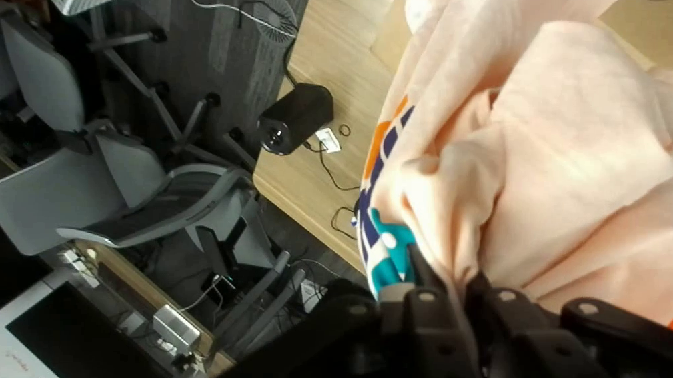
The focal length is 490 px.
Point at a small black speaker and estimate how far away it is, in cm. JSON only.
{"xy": [299, 115], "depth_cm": 108.3}
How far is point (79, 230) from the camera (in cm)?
174.6
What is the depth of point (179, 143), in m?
2.680
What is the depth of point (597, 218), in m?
0.151
